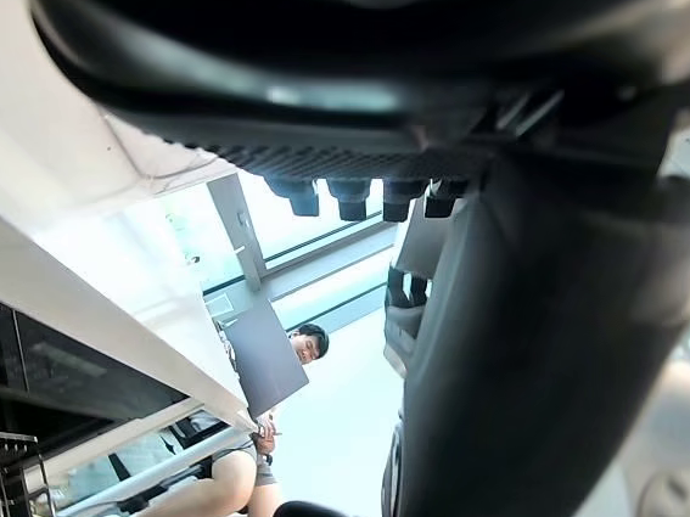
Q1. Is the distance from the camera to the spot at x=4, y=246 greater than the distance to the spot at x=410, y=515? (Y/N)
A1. Y.

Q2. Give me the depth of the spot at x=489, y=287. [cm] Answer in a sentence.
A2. That's 7.2 cm.

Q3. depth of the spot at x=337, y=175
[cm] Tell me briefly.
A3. 8.3 cm.

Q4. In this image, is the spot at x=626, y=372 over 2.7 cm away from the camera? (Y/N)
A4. Y.

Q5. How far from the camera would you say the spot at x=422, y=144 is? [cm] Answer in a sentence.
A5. It's 6.5 cm away.

